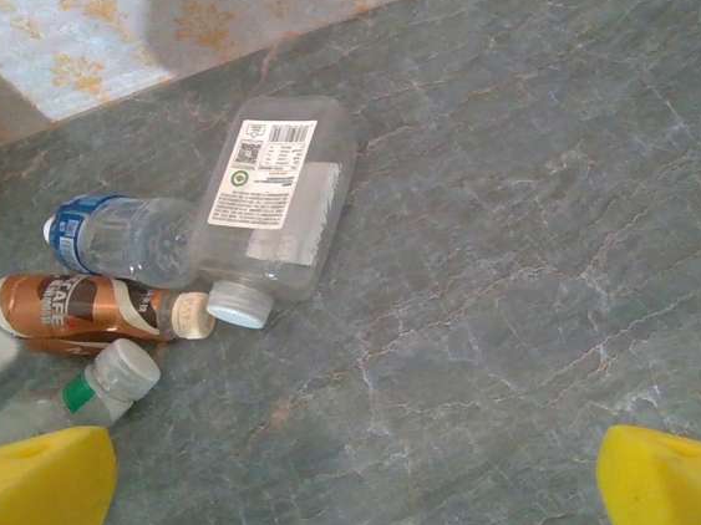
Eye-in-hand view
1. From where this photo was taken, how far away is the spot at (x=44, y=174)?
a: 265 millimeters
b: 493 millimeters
b: 493 millimeters
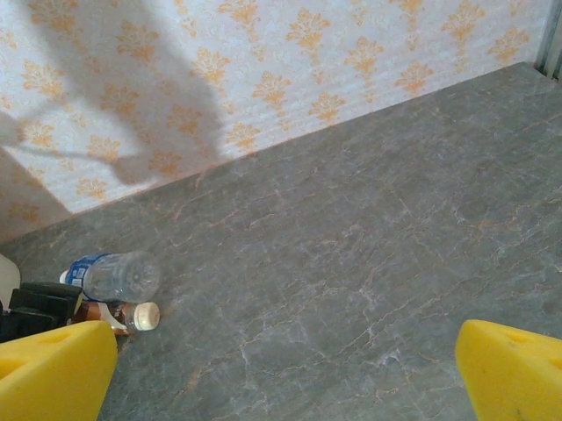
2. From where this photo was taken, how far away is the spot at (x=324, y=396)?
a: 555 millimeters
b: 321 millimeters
b: 321 millimeters
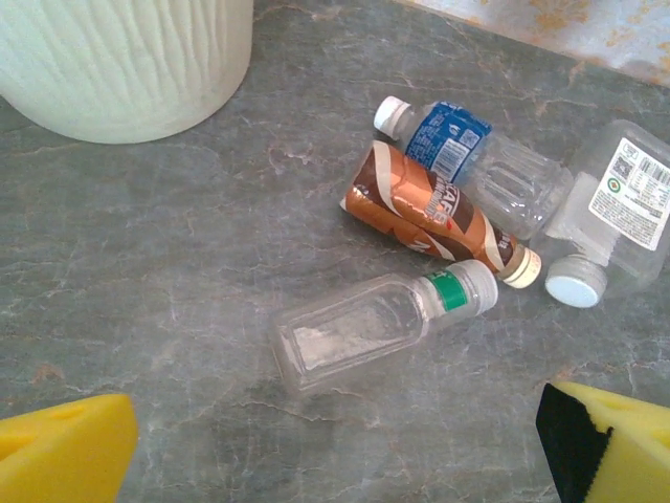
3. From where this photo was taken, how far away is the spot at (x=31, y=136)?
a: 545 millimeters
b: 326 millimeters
b: 326 millimeters
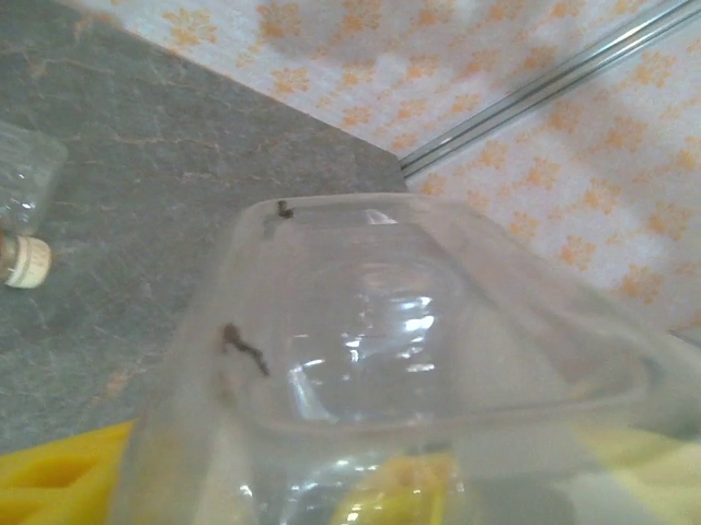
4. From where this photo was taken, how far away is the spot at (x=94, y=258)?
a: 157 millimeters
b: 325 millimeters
b: 325 millimeters
